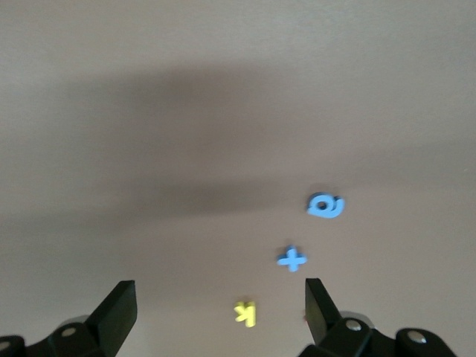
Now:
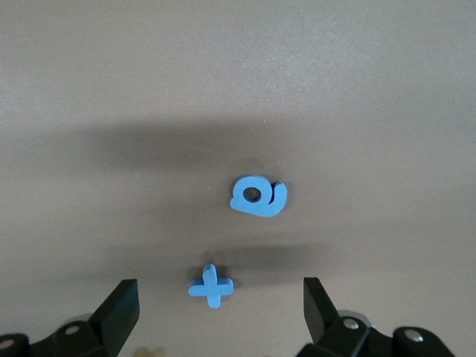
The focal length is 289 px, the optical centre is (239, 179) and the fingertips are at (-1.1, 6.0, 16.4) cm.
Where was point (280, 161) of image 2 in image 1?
[338, 184]
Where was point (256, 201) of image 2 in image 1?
[324, 209]
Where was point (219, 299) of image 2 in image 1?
[296, 266]
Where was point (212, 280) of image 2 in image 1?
[293, 255]
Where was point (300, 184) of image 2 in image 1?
[352, 197]
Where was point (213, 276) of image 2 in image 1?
[293, 252]
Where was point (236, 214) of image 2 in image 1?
[311, 216]
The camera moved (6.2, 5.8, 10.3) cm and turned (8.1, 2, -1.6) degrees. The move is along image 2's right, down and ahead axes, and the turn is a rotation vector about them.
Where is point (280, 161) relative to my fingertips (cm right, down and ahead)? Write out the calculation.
Same point in image 1: (338, 184)
Lens distortion: small
Without the rotation = (338, 184) rotated by (-8.1, -2, 1.6) degrees = (327, 228)
Parallax in y = 228 - 161 = 67 px
Pixels from centre = 228 - 179 = 49 px
Depth = (focal length * move down - pixels from centre * move ahead) / parallax = (289 * 5.8 - 49 * 10.3) / 67 = (1676.2 - 504.7) / 67 = 1171.5 / 67 = 17.5 cm
Right of the camera = (x - centre x) * depth / focal length = (280 - 239) * 17.5 / 289 = 2.5 cm
Down from the camera = (y - centre y) * depth / focal length = (161 - 179) * 17.5 / 289 = -1.1 cm
From the fingertips = (right, down, depth) - fingertips = (2.5, -1.1, 17.5) - (-1.1, 6.0, 16.4) = (3.6, -7.1, 1.1) cm
Would closing now pinch that exact spot? no
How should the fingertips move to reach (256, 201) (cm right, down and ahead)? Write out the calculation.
Same point in image 1: (324, 209)
Lens distortion: small
Without the rotation = (324, 209) rotated by (-8.1, -2, 1.6) degrees = (314, 253)
Parallax in x = 314 - 256 = 58 px
Pixels from centre = 314 - 239 = 75 px
Depth = (focal length * move right - pixels from centre * move ahead) / parallax = (289 * 6.2 - 75 * 10.3) / 58 = (1791.8 - 772.5) / 58 = 1019.3 / 58 = 17.6 cm
Right of the camera = (x - centre x) * depth / focal length = (256 - 239) * 17.6 / 289 = 1.0 cm
Down from the camera = (y - centre y) * depth / focal length = (201 - 179) * 17.6 / 289 = 1.3 cm
From the fingertips = (right, down, depth) - fingertips = (1.0, 1.3, 17.6) - (-1.1, 6.0, 16.4) = (2.1, -4.7, 1.2) cm
Would closing now pinch that exact spot? no
